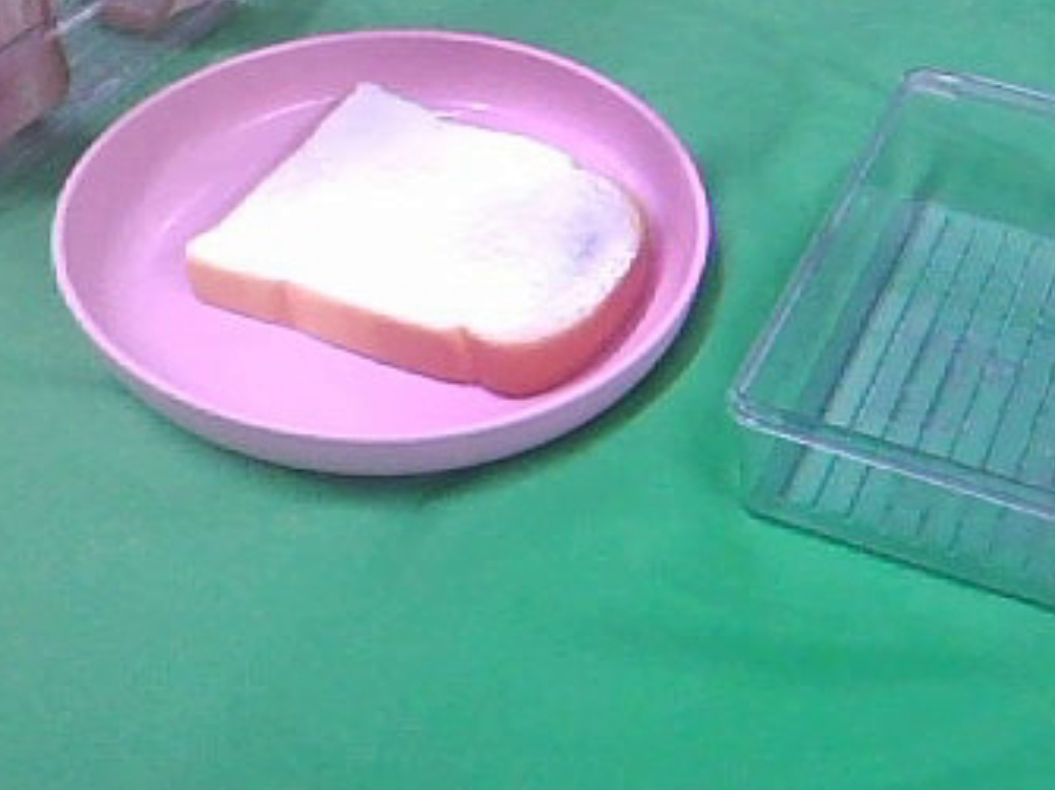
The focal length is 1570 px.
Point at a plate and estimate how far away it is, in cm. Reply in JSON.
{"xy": [266, 391], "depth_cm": 48.8}
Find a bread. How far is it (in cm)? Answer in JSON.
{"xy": [433, 243], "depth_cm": 49.8}
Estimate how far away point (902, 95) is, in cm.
54.7
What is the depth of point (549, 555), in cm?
45.5
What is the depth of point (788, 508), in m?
0.46
